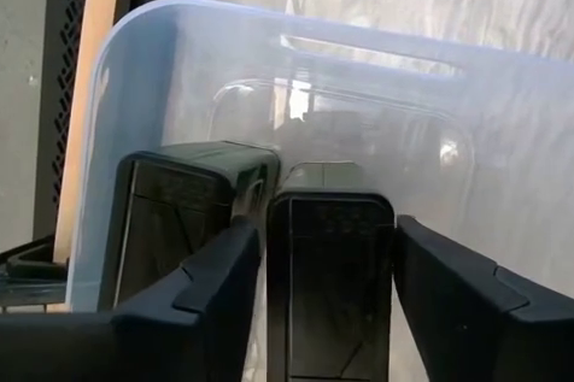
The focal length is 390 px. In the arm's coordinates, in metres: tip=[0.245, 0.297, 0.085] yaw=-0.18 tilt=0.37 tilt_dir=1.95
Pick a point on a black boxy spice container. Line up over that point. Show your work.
Black boxy spice container: pixel (328, 274)
Where the gripper would land: (322, 237)
Gap right in the image ≈ 0.003 m
Gap up in the image ≈ -0.007 m
Image right, in the arm's axes = (cos(yaw), sin(yaw)) = (cos(-0.18), sin(-0.18)) = (0.984, -0.179)
Image up, in the arm's axes = (-sin(yaw), cos(yaw)) = (0.179, 0.984)
Move = gap right × image right + gap up × image up = 0.003 × (0.984, -0.179) + (-0.007) × (0.179, 0.984) = (0.002, -0.007) m
Goal = tip + move = (0.245, 0.297) + (0.002, -0.007) = (0.247, 0.290) m
Distance to move = √(0.002² + (-0.007)²) = 0.007 m
Already lined up (within 0.02 m)? 0.007 < 0.02, so yes
